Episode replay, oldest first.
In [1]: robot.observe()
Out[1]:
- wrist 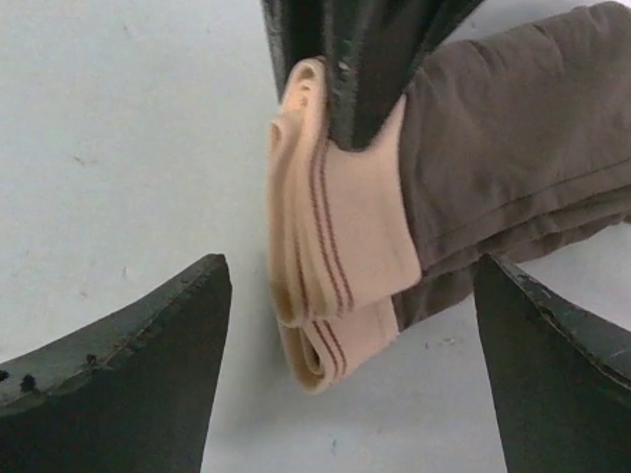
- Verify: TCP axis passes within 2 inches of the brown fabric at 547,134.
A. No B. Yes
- A.
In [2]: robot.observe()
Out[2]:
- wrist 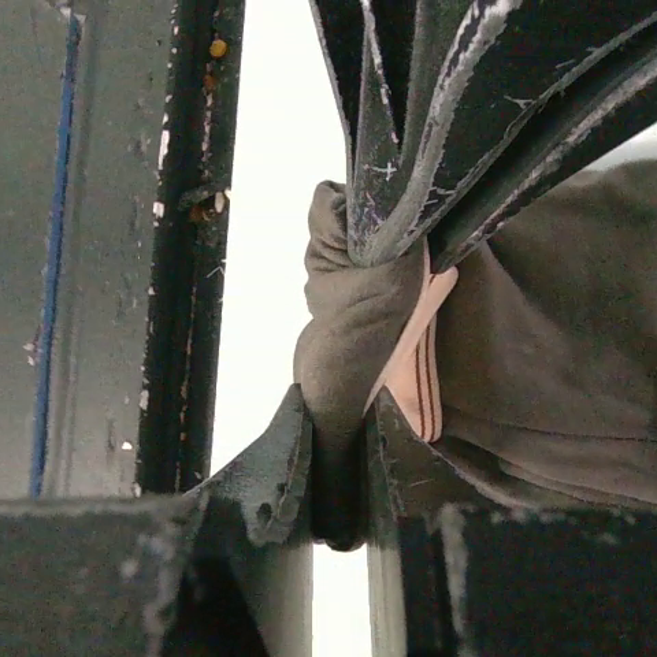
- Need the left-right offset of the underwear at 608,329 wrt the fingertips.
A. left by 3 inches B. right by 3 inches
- B.
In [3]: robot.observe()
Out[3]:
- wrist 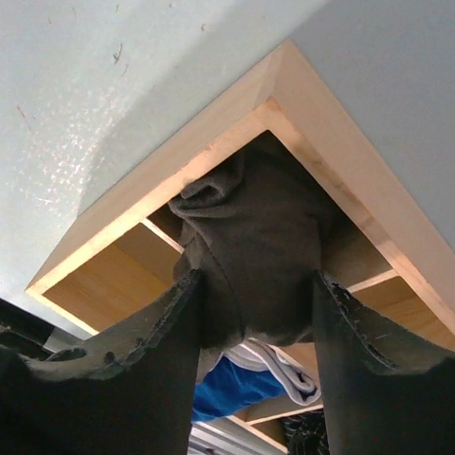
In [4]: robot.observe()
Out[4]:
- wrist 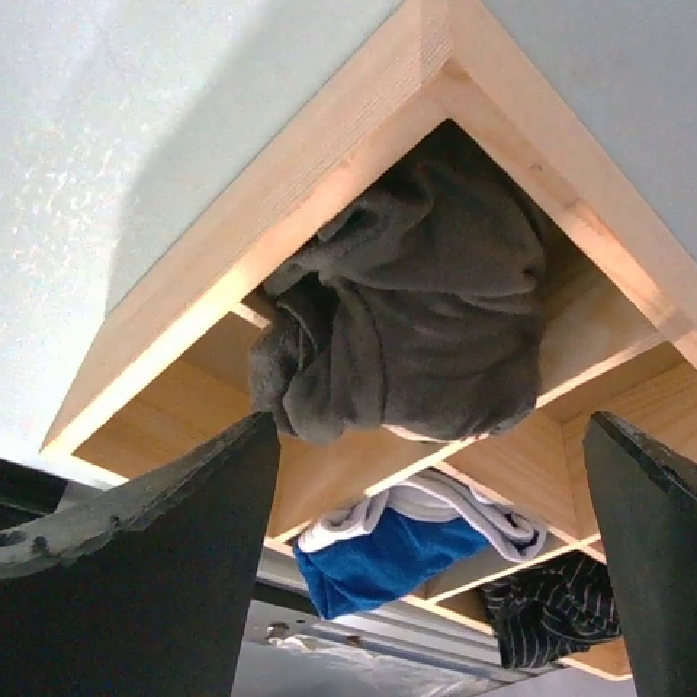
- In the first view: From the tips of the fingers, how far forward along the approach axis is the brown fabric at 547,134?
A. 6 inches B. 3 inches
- B.
